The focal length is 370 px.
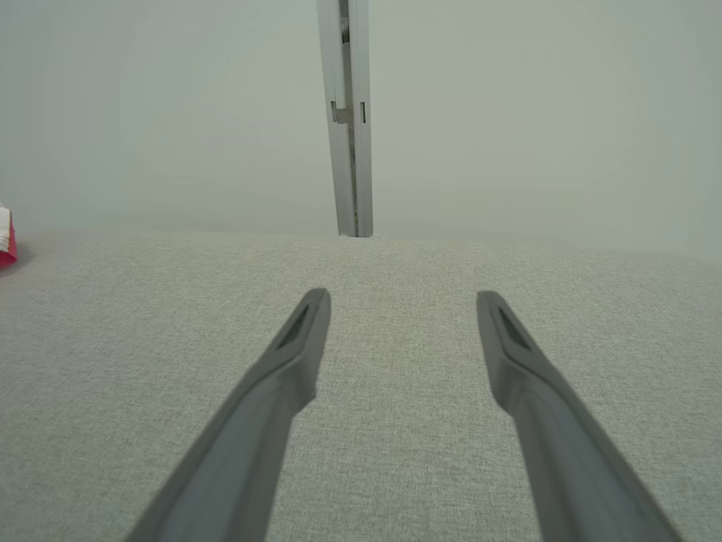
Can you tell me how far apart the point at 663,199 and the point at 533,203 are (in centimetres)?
24.7

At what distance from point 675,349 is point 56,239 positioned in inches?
27.88

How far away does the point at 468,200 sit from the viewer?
2.390 ft

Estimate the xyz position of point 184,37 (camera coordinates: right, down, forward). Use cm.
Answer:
(-31.0, -41.1, 66.2)

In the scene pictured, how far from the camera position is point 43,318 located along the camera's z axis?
343 mm

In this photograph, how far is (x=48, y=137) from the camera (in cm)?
79.4

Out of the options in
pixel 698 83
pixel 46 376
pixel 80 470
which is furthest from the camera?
pixel 698 83

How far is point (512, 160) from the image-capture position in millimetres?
677

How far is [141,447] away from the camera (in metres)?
0.23

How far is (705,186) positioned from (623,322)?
58.3 centimetres

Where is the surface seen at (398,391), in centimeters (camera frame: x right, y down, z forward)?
(2.5, 8.0, 24.7)

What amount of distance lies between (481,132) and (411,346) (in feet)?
1.72

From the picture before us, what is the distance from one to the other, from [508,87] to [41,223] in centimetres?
106.8

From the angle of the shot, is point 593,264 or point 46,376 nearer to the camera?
point 46,376

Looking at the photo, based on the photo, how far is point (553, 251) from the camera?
16.60 inches

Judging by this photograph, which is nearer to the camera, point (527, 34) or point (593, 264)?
point (593, 264)

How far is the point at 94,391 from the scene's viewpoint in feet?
0.87

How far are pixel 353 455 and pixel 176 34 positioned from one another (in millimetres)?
760

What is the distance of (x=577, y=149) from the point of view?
0.65 m

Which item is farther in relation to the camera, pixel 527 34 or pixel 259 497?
pixel 527 34

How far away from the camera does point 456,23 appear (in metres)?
0.59

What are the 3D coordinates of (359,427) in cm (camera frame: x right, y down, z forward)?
(-0.1, 9.5, 22.7)

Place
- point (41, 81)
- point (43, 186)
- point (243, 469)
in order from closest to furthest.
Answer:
point (243, 469) → point (41, 81) → point (43, 186)
